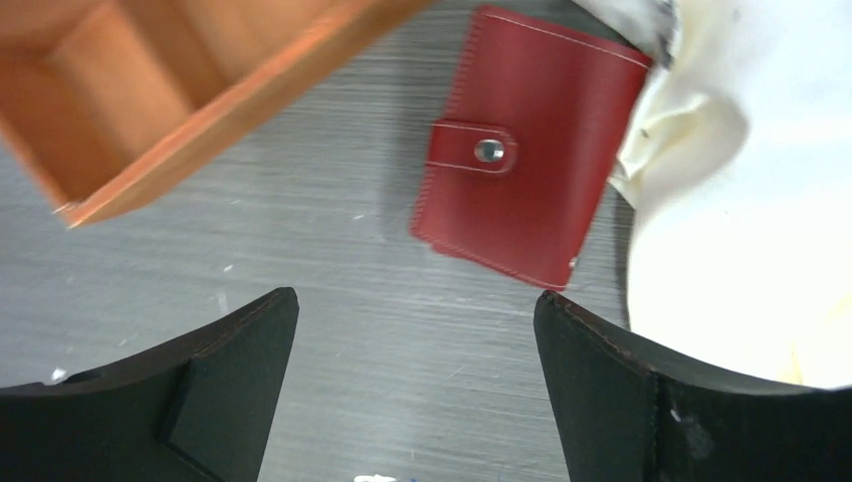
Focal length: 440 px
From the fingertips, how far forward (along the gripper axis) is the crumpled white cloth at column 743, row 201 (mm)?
28 mm.
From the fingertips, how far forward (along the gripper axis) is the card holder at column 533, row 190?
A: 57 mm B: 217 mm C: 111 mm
A
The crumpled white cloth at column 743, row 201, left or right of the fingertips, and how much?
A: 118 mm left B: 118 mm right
B
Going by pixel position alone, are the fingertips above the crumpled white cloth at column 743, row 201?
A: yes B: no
B
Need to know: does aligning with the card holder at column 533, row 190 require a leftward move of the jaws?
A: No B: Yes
A
